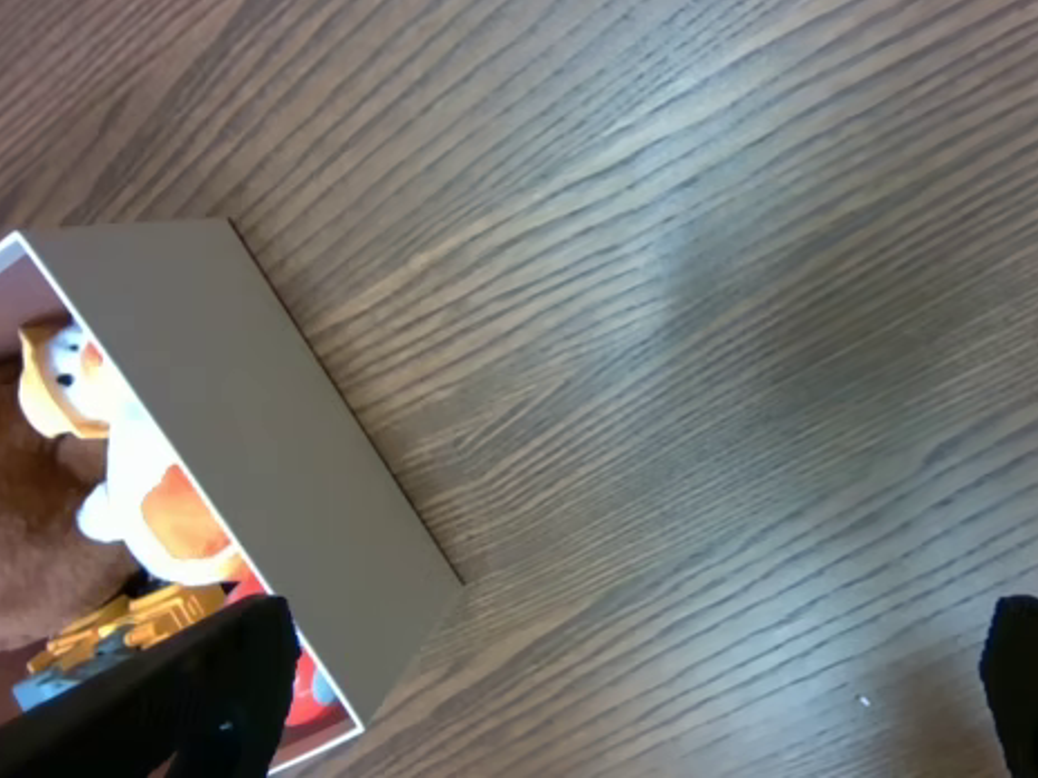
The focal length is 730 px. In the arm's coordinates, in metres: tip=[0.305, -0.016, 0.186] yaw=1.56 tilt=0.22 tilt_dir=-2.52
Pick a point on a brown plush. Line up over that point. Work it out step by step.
Brown plush: at (16, 575)
Where the gripper would land: (698, 337)
Error right in the picture ≈ -0.258 m
Error up in the picture ≈ -0.090 m
Picture right, in the arm's axes = (cos(yaw), sin(yaw)) = (cos(1.56), sin(1.56)) = (0.011, 1.000)
Picture up, in the arm's axes = (-sin(yaw), cos(yaw)) = (-1.000, 0.011)
Move = error right * picture right + error up * picture up = -0.258 * (0.011, 1.000) + (-0.090) * (-1.000, 0.011) = (0.087, -0.259) m
New position = tip + move = (0.305, -0.016) + (0.087, -0.259) = (0.392, -0.275) m
Distance to move = sqrt(0.087^2 + (-0.259)^2) = 0.273 m
Lined up before moving (within 0.02 m)? 0.273 >= 0.02, so no
